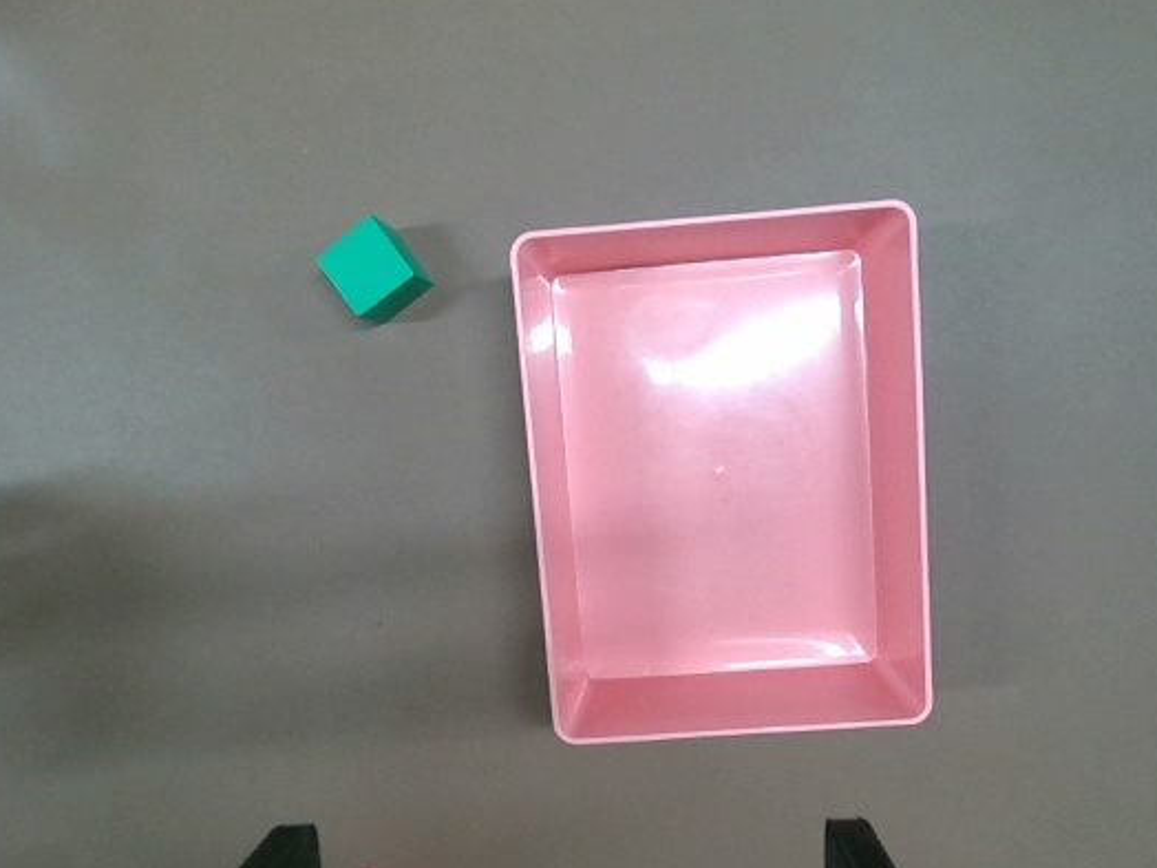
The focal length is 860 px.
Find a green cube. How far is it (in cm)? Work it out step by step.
Pixel: (372, 266)
Edges: (346, 234), (403, 310)
Apparent span = sqrt((403 - 346)**2 + (310 - 234)**2) = 95 px
Physical span ~ 6.2 cm
Distance from the camera = focal length * physical span / apparent span = 860 * 6.2 / 95 = 56.1 cm
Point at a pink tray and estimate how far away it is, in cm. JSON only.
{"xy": [720, 365], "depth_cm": 61.0}
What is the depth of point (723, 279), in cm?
60.1
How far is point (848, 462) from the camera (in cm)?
61.5
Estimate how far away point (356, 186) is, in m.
0.606
